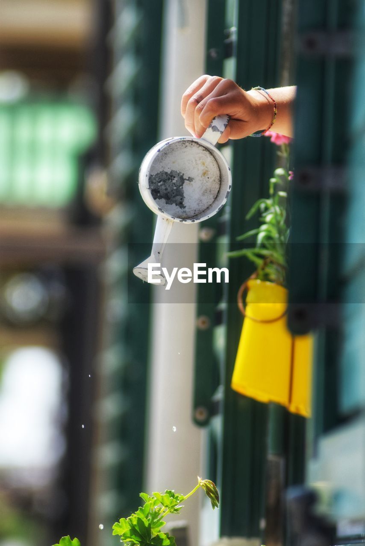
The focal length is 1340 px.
**Question:** Give me the direct distance from the red and gold bracelet at column 275, row 112 to the white watering can at column 182, row 184. Report lengths in meters. Use a full sentence.
**Answer:** distance from the red and gold bracelet at column 275, row 112 to the white watering can at column 182, row 184 is roughly 0.18 metres

**Question:** the red and gold bracelet at column 275, row 112, width
Report lengths in meters. Use a full sentence.
**Answer:** The breadth of the red and gold bracelet at column 275, row 112 is about 0.06 metres.

**Question:** Tell me how wide the white watering can at column 182, row 184 is. Report lengths in meters. Use a full sentence.
**Answer:** The width across the white watering can at column 182, row 184 works out to 0.12 metres.

**Question:** How far would I have to move to get from the metal ring at column 243, row 308 to the hanging plant at column 271, row 222 in a straight line (meters)? Use a full sentence.
**Answer:** Between the metal ring at column 243, row 308 and the hanging plant at column 271, row 222, the distance is 0.13 metres.

**Question:** What's the metal ring's width (meters)? Use a full sentence.
**Answer:** Width-wise, the metal ring comes in at 0.07 metres.

**Question:** What's the camera depth reading for the red and gold bracelet at column 275, row 112 (meters)? Use a full sentence.
**Answer:** Along the camera's viewing axis, the red and gold bracelet at column 275, row 112 is 1.83 metres out.

**Question:** Okay, and how long is the hanging plant at column 271, row 222 (meters)? Use a full sentence.
**Answer:** The true length of the hanging plant at column 271, row 222, not its pixel size, is 0.21 metres.

